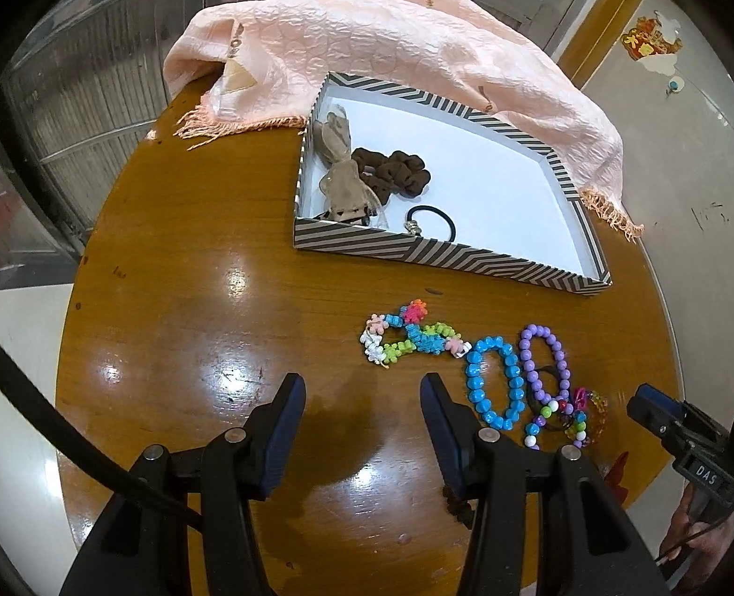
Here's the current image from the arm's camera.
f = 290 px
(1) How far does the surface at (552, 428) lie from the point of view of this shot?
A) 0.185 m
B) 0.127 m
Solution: A
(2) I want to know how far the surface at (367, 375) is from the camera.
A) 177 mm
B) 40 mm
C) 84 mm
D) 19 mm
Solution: A
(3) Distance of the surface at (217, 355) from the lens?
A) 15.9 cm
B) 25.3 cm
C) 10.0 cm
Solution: A
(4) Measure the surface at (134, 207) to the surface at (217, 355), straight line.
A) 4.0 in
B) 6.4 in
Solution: B
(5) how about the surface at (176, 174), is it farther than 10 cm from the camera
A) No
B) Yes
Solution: B
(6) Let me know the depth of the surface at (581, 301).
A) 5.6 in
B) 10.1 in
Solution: B
